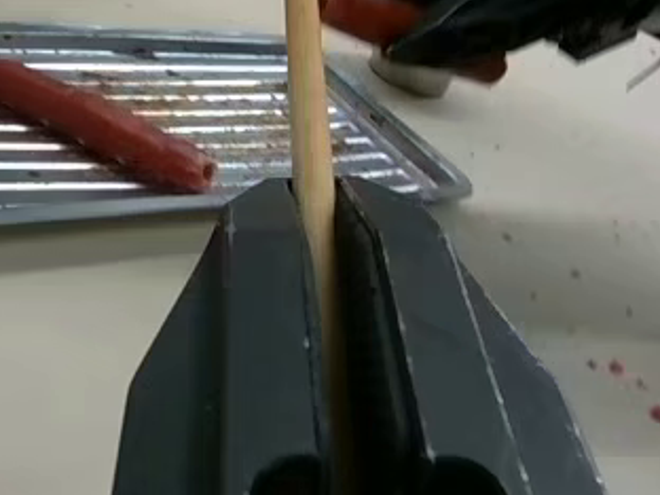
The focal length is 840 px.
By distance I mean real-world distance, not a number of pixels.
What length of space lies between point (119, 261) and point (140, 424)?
7.40 inches

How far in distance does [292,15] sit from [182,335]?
0.062 m

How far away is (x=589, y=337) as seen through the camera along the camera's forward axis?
313mm

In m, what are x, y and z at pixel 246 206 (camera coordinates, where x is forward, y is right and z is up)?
(0.082, -0.008, 0.004)

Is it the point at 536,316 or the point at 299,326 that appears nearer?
the point at 299,326

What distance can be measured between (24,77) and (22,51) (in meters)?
0.054

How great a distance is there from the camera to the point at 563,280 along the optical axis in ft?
1.114

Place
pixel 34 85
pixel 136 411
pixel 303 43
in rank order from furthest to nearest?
1. pixel 34 85
2. pixel 303 43
3. pixel 136 411

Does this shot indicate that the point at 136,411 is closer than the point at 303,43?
Yes

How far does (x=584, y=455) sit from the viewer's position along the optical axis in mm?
65

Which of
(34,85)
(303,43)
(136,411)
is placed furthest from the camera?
(34,85)

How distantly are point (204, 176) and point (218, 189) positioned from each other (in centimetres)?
1.1

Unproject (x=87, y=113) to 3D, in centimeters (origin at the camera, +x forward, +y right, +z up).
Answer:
(27.6, -8.3, 4.6)

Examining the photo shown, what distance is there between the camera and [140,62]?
1.168 ft

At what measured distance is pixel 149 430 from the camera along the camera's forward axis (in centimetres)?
6.4

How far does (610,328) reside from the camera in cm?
32.4

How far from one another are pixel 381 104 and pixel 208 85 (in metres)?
0.103

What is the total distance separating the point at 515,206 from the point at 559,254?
0.032 metres

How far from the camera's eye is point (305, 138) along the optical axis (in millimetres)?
98

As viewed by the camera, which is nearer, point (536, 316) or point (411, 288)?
point (411, 288)

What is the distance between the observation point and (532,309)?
1.030ft

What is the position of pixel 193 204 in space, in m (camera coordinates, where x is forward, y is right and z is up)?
(0.273, -0.045, 0.014)

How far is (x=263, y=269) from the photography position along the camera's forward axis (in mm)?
72
